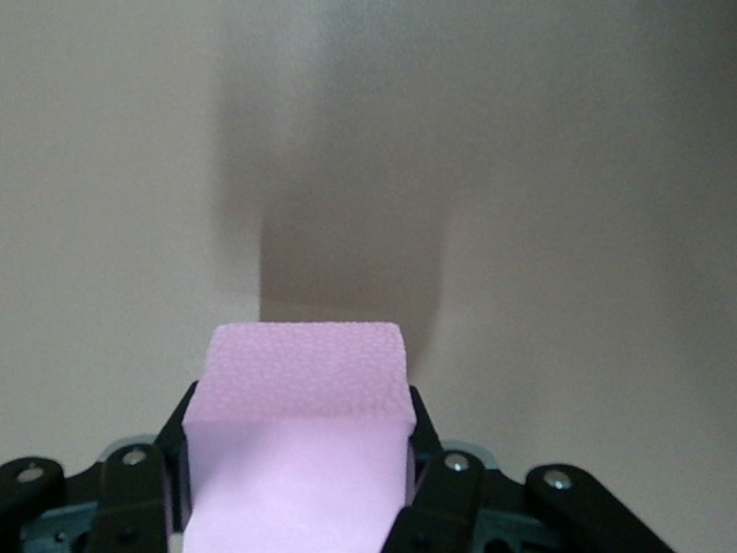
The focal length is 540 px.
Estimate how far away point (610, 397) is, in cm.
22.1
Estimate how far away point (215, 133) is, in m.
0.215
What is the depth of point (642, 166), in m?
0.209
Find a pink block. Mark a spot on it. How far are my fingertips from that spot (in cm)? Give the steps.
Where the fingertips would meet: at (304, 428), depth ≈ 16.4 cm
Pink block: at (298, 424), depth ≈ 12.4 cm
Forward = object depth - fingertip depth = 12.4 - 16.4 = -4.0 cm
Right of the fingertips ≈ 0.1 cm
Down from the fingertips ≈ -1.6 cm
Distance = √(forward² + right² + down²) = √((-4.0)² + 0.1² + (-1.6)²) = 4.3 cm
